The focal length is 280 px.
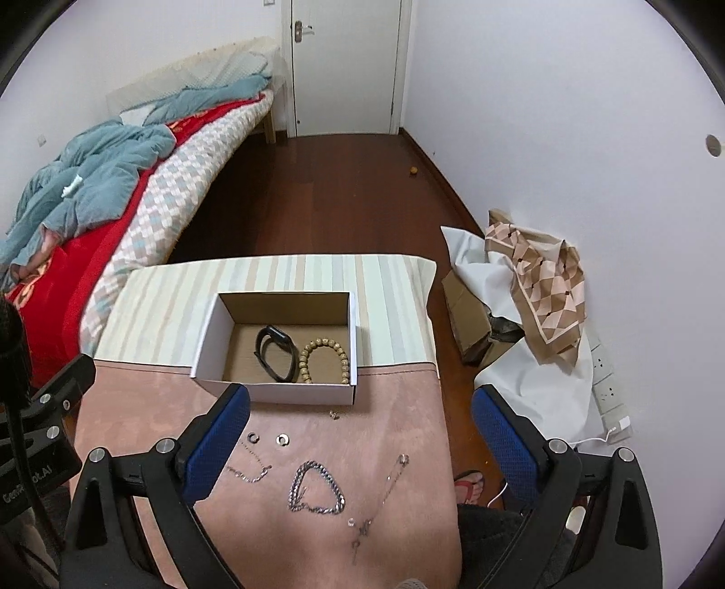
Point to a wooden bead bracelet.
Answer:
(324, 360)

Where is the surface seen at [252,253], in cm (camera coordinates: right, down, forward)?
(-45.6, -22.9, 110.6)

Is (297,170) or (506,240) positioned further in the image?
(297,170)

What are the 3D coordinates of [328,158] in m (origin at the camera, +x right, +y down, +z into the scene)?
(-0.213, -1.005, 1.686)

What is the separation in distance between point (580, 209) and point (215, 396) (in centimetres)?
90.0

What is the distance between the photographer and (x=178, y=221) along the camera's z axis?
575 millimetres

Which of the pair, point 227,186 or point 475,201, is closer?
point 475,201

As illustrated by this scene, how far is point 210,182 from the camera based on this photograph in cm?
73.4

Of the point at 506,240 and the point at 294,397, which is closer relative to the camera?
the point at 294,397

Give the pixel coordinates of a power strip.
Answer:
[605,385]

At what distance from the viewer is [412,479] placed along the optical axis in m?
0.270

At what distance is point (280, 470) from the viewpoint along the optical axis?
0.269 metres

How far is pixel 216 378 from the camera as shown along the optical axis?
0.309m

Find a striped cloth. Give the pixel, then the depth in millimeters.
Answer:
[281, 272], 445 millimeters

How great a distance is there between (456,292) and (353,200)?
0.811m

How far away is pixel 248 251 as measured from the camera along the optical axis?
3.663 ft

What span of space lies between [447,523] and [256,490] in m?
0.221

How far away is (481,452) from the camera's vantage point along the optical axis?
2.181ft

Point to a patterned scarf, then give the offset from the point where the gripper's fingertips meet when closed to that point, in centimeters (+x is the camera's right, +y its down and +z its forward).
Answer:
(544, 290), offset (49.4, -8.3, 50.5)

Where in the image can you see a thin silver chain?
(249, 474)

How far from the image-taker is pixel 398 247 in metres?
1.159

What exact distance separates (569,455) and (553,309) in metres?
0.697

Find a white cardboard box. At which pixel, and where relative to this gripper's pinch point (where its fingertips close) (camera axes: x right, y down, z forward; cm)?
(213, 340), offset (-18.2, 0.3, 18.0)
